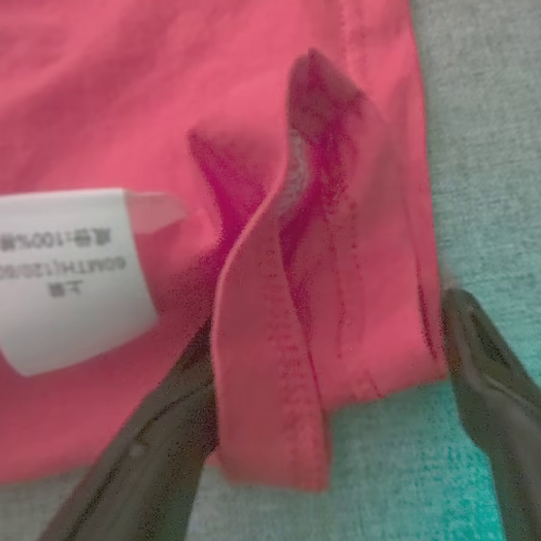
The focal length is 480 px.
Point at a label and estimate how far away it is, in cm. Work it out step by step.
Position in the image: (63, 274)
Edge pixels: (42, 193), (82, 360)
Apparent span = sqrt((82 - 42)^2 + (360 - 193)^2) = 172 px
Physical span: about 3.0 cm
Distance from the camera = focal length * physical span / apparent span = 480 * 3.0 / 172 = 8.4 cm
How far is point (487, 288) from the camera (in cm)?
9.9
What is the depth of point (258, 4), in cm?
11.9
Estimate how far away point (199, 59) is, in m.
0.120
